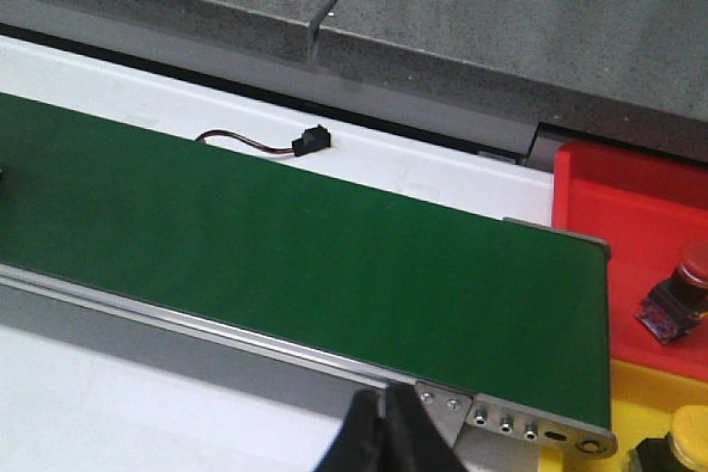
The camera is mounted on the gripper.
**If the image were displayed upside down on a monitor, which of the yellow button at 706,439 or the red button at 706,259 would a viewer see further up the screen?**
the yellow button

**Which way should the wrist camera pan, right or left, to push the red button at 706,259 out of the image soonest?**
left

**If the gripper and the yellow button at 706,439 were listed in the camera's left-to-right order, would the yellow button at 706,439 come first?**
no

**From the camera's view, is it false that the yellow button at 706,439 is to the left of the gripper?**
yes

